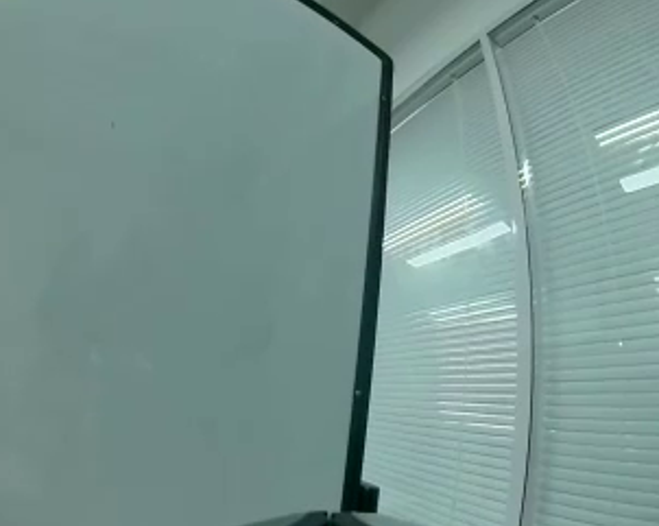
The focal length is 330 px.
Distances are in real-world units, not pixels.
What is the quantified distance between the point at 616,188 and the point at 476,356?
482 millimetres

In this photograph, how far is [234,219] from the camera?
0.927 ft

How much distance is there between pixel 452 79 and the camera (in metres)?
1.095

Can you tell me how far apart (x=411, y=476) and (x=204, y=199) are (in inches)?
32.61

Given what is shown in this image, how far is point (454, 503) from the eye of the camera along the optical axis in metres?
0.604

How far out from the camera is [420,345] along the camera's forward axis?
0.870 metres

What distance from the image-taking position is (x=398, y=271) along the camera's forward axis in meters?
1.040

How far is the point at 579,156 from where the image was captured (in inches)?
26.08

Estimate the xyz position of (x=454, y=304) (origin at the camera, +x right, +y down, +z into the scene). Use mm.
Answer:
(328, 100, 828)

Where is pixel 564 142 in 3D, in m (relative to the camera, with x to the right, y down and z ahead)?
(0.548, -0.311, 0.702)

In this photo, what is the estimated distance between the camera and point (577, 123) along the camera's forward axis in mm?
683

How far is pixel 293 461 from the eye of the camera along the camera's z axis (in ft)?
0.821

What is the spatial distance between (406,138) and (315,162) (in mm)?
985

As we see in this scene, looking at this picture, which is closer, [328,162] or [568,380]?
[328,162]

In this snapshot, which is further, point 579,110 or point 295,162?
point 579,110

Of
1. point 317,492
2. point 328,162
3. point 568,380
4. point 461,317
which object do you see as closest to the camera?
point 317,492

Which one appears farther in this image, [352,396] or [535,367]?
[535,367]

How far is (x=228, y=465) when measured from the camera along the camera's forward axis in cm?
22.4

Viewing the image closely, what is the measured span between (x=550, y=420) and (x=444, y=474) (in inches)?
11.66

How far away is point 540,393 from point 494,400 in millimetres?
108

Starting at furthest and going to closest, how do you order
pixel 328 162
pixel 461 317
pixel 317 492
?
pixel 461 317, pixel 328 162, pixel 317 492

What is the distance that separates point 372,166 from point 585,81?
0.726m

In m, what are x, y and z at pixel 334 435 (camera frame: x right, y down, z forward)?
(0.005, 0.160, 0.278)
